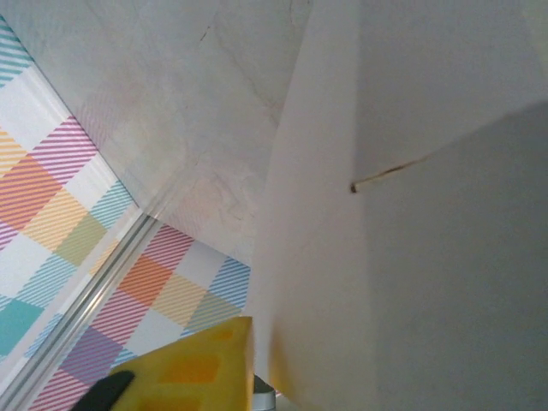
Q1. From this vantage point, how far off is the point at column 28, row 117 in inches?
A1. It's about 16.7 in away.

Q2. The point at column 158, row 180 is how far from the camera in inches?
A2. 20.6 in, roughly.

Q3. How far into the scene is the point at column 44, row 296, counting from the camera in inches?
A3. About 23.3 in.

Q4. what is distance of the point at column 149, row 175 to the camera
Report lengths in inches.
A4. Depth: 20.8 in.

Q5. The point at column 158, row 261 is how far from the camera in inches?
A5. Roughly 29.5 in.

Q6. Depth-wise, the point at column 164, row 34 or the point at column 143, row 349: which comes first?
A6. I'd say the point at column 164, row 34.

